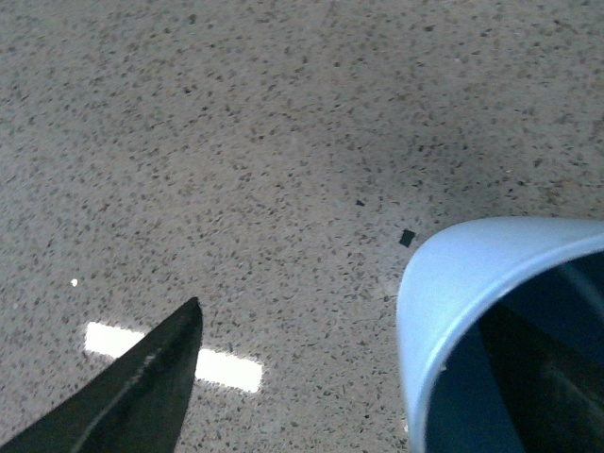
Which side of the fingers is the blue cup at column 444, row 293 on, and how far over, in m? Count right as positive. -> 0.022
